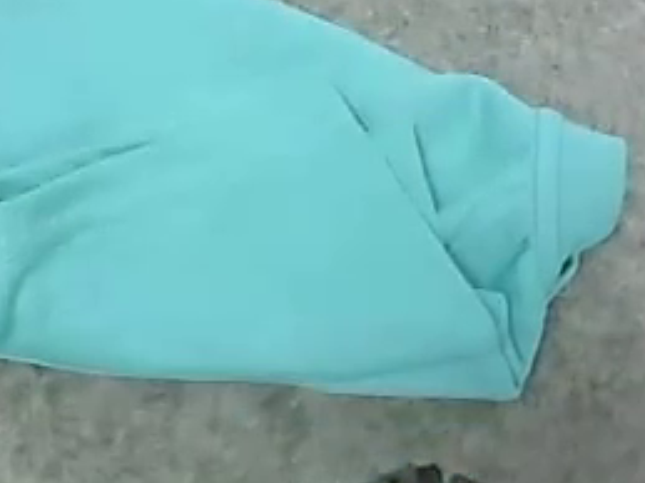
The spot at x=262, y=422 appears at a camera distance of 0.322 m.
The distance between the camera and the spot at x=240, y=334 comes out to 0.318 m.
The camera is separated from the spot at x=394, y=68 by 0.357 m.
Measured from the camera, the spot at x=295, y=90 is 0.349 m away.
